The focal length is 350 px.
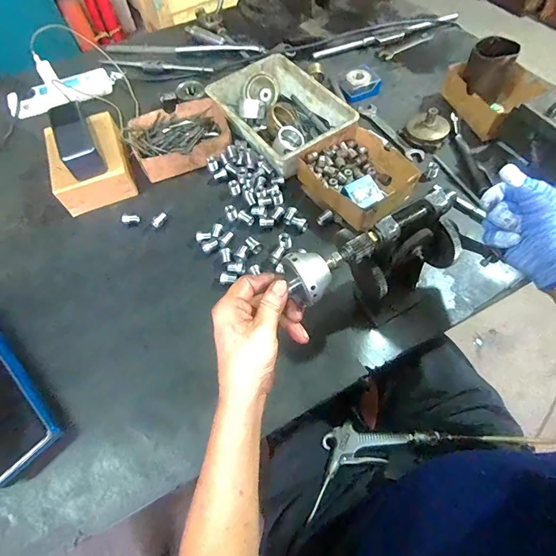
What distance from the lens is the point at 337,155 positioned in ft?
2.025

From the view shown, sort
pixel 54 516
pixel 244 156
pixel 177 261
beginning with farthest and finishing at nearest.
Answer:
pixel 244 156 > pixel 177 261 > pixel 54 516

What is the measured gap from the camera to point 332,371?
0.461 metres

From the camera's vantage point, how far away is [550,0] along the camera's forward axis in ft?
6.459

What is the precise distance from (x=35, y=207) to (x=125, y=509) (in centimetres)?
51.8

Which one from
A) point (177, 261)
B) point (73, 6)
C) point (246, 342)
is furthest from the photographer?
point (73, 6)

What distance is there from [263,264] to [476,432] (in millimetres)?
399

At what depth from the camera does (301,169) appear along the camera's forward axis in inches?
23.29

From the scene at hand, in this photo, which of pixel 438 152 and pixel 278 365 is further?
pixel 438 152

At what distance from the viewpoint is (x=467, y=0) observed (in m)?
2.121

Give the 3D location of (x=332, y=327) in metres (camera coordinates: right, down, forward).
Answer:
(0.075, 0.068, 0.488)

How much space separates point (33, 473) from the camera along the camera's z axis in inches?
16.03

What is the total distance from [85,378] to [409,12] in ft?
3.660

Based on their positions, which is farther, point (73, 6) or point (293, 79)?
point (73, 6)

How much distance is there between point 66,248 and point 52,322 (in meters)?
0.150

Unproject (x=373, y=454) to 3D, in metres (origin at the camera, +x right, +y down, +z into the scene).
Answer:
(0.137, 0.255, 0.511)

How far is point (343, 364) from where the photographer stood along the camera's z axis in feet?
1.518

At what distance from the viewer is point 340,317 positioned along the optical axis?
49.3cm

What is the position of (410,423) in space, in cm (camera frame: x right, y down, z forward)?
(21.4, 23.5, 57.2)

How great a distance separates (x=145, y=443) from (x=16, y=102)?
2.491ft

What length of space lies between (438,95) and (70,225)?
29.16 inches

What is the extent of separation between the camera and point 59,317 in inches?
19.31

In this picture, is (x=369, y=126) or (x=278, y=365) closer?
(x=278, y=365)
